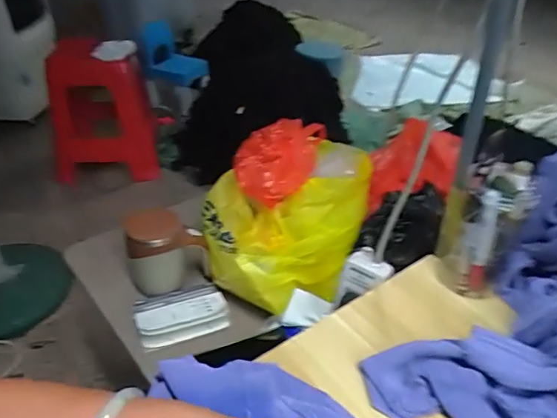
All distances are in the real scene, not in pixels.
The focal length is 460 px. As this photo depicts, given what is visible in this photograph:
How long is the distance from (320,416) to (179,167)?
68.68 inches

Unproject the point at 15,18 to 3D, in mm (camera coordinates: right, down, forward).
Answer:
(-1173, -848, 2126)

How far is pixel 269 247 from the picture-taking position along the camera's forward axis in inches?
29.93

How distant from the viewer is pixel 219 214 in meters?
0.778

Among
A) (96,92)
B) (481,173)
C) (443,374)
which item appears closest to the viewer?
(443,374)

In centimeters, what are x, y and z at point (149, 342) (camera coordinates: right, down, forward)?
(-19.3, 20.0, 69.6)

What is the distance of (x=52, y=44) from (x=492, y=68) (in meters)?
2.276

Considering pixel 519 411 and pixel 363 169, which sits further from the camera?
pixel 363 169

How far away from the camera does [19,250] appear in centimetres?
148.0

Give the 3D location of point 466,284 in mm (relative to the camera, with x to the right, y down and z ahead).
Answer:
(234, 94, 563)

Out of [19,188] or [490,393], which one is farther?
[19,188]

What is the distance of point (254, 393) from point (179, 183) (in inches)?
67.59

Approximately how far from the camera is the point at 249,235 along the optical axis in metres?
0.784

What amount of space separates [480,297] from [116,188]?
1647 millimetres

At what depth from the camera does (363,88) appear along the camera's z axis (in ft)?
8.372

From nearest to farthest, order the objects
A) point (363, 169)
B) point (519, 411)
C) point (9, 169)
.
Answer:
1. point (519, 411)
2. point (363, 169)
3. point (9, 169)

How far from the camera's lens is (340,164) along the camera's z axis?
2.710ft

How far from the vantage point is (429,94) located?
82.47 inches

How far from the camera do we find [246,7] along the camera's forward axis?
7.889 ft

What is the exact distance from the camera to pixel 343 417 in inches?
16.46

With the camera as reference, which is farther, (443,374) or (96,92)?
(96,92)

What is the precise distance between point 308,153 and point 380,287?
296mm

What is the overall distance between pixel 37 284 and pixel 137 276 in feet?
2.400
